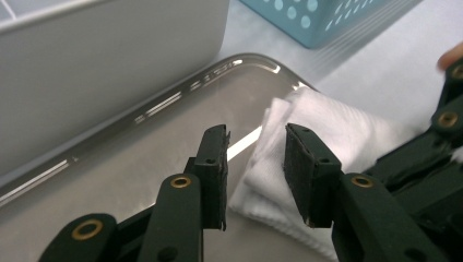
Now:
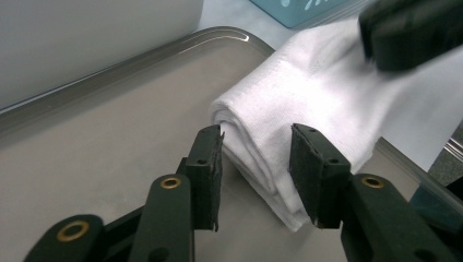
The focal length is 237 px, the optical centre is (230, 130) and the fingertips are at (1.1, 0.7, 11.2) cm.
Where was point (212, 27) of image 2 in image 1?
[233, 55]
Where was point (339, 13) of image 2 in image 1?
[357, 27]
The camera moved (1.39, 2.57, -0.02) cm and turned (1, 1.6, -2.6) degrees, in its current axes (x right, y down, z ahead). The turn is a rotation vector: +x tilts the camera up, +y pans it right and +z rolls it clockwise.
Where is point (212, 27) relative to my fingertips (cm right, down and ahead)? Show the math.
Match in image 1: (233, 55)
Lens distortion: small
Without the rotation = (233, 55) rotated by (-1, -1.6, 2.6) degrees = (230, 60)
Disparity in y = 60 - 27 = 33 px
Pixels from centre = 60 - 130 = -70 px
Depth = (focal length * move down - pixels from centre * move ahead) / disparity = (237 * 2.57 - (-70) * (-0.02)) / 33 = (609.09 - 1.4) / 33 = 607.69 / 33 = 18.4 cm
Right of the camera = (x - centre x) * depth / focal length = (212 - 230) * 18.4 / 237 = -1.4 cm
Down from the camera = (y - centre y) * depth / focal length = (27 - 130) * 18.4 / 237 = -8.0 cm
Offset = (right, down, depth) - fingertips = (-1.4, -8.0, 18.4) - (1.1, 0.7, 11.2) = (-2.5, -8.7, 7.2) cm
Between the fingers? no
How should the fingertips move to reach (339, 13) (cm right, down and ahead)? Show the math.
Match in image 1: (357, 27)
Lens distortion: small
Without the rotation = (357, 27) rotated by (-1, -1.6, 2.6) degrees = (352, 39)
Disparity in y = 39 - 13 = 26 px
Pixels from centre = 39 - 130 = -91 px
Depth = (focal length * move down - pixels from centre * move ahead) / disparity = (237 * 2.57 - (-91) * (-0.02)) / 26 = (609.09 - 1.82) / 26 = 607.27 / 26 = 23.4 cm
Right of the camera = (x - centre x) * depth / focal length = (339 - 230) * 23.4 / 237 = 10.8 cm
Down from the camera = (y - centre y) * depth / focal length = (13 - 130) * 23.4 / 237 = -11.6 cm
Offset = (right, down, depth) - fingertips = (10.8, -11.6, 23.4) - (1.1, 0.7, 11.2) = (9.7, -12.3, 12.2) cm
Between the fingers? no
